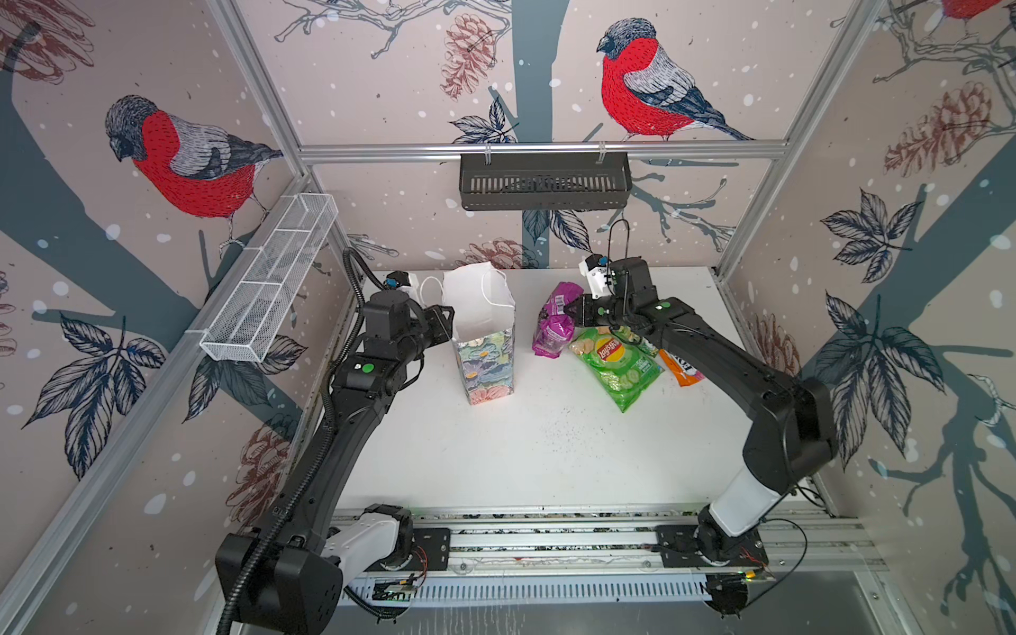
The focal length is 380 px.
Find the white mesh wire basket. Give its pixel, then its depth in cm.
(244, 327), 71.5 cm
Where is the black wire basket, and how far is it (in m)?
(509, 181), 1.080 m
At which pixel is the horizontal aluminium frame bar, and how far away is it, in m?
(307, 147), 0.946 m
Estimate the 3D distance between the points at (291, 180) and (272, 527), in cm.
83.1
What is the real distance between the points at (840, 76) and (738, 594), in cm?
105.3
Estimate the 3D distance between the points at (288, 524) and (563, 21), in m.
0.946
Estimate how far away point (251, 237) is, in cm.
80.6
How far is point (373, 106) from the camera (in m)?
0.894
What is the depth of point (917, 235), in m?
0.627
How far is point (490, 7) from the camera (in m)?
0.756
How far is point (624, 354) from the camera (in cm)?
96.2
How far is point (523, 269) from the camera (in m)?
1.261
